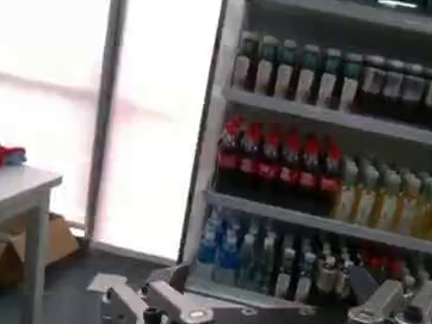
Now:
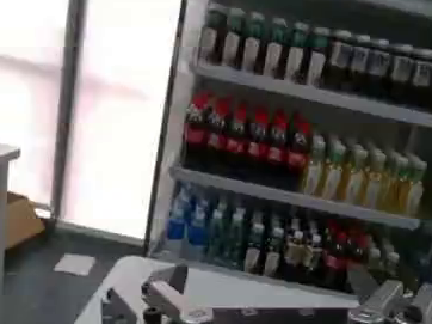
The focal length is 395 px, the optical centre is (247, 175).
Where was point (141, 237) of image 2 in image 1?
[173, 258]
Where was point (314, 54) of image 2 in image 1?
[346, 80]
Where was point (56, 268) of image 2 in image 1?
[89, 287]
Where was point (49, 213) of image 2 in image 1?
[83, 232]
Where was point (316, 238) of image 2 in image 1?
[349, 264]
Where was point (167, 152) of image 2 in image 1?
[200, 176]
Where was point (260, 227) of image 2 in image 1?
[292, 252]
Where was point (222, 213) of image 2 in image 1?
[253, 237]
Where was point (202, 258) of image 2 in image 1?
[233, 283]
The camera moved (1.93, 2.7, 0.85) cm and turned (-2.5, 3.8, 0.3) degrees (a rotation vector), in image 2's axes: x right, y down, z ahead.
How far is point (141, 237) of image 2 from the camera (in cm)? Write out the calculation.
In image 1: (173, 258)
Lens distortion: small
Corrected for the turn = (173, 258) rotated by (2.5, -3.8, -0.3) degrees = (147, 242)
Shift in x = 147 - 141 = 6 px, too small to triangulate
Estimated depth ~ 215.0 cm
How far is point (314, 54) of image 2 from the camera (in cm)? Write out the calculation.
In image 1: (346, 80)
Lens distortion: small
Corrected for the turn = (346, 80) rotated by (2.5, -3.8, -0.3) degrees = (319, 63)
Shift in y = 63 - 54 = 9 px, too small to triangulate
Estimated depth ~ 130.0 cm
